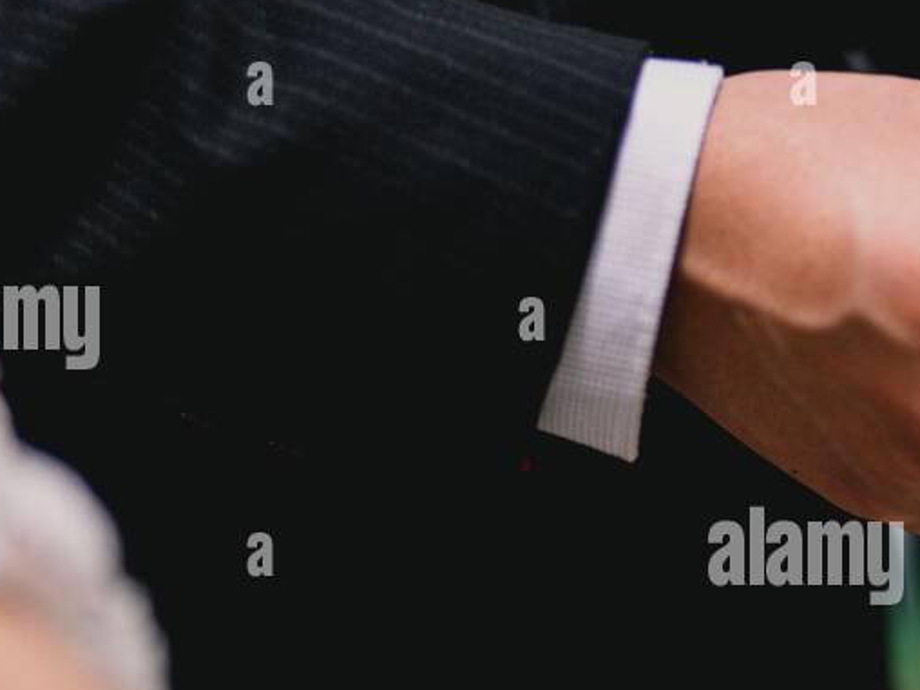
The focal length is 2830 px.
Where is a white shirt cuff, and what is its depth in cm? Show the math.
Position in the image: (631, 261)
Edges: (587, 446), (681, 64)
Size in pixels = √((681 - 587)² + (446 - 64)²) = 393 px
True size ≈ 6.5 cm
Distance = focal length × true size / size in pixels = 2830 × 6.5 / 393 = 46.8 cm
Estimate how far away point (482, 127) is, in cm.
46.2
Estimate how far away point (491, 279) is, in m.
0.463
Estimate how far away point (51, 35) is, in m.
0.457
